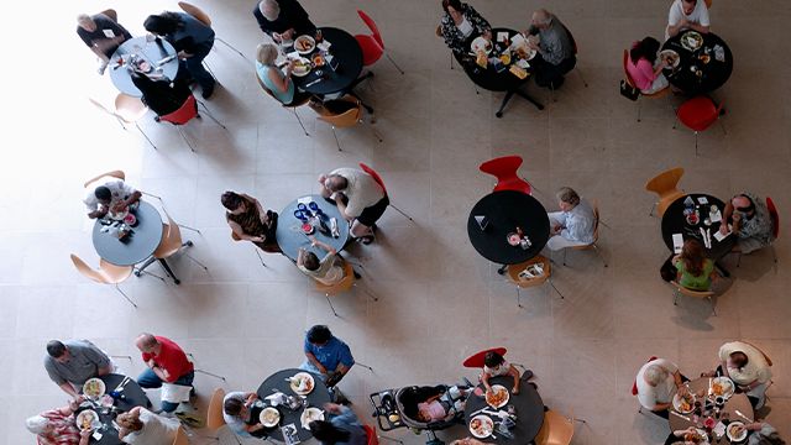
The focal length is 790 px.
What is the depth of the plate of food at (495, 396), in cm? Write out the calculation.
Opposite edges: (484, 397), (510, 397)
Actual size ≈ 24.5 cm
Size in pixels = 510 - 484 = 26 px
Distance from the camera = focal length * actual size / size in pixels = 790 * 24.5 / 26 = 744.4 cm
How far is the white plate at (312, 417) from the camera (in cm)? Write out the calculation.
Opposite edges: (299, 418), (325, 418)
Actual size ≈ 24.7 cm
Size in pixels = 325 - 299 = 26 px
Distance from the camera = focal length * actual size / size in pixels = 790 * 24.7 / 26 = 750.5 cm
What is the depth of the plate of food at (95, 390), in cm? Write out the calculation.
Opposite edges: (82, 389), (106, 389)
Actual size ≈ 24.9 cm
Size in pixels = 106 - 82 = 24 px
Distance from the camera = focal length * actual size / size in pixels = 790 * 24.9 / 24 = 819.6 cm
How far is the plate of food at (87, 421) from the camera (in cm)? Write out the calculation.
Opposite edges: (75, 423), (101, 423)
Actual size ≈ 25.8 cm
Size in pixels = 101 - 75 = 26 px
Distance from the camera = focal length * actual size / size in pixels = 790 * 25.8 / 26 = 783.9 cm
